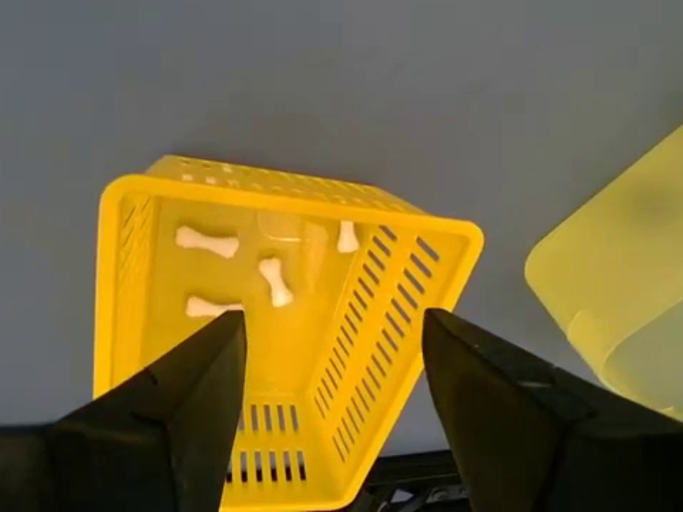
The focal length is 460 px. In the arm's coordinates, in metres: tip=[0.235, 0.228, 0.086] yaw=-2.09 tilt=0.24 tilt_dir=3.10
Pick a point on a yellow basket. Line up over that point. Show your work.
Yellow basket: at (333, 346)
Where the gripper would land: (299, 184)
Error right in the image: about 0.017 m
Error up in the image: about -0.085 m
Image right, in the arm's axes = (cos(yaw), sin(yaw)) = (cos(-2.09), sin(-2.09)) = (-0.496, -0.868)
Image up, in the arm's axes = (-sin(yaw), cos(yaw)) = (0.868, -0.496)
Move = error right * image right + error up * image up = 0.017 * (-0.496, -0.868) + (-0.085) * (0.868, -0.496) = (-0.082, 0.027) m
Goal = tip + move = (0.235, 0.228) + (-0.082, 0.027) = (0.153, 0.255) m
Length of the move = sqrt((-0.082)^2 + 0.027^2) = 0.086 m
Lined up before moving (within 0.02 m)? 0.086 >= 0.02, so no
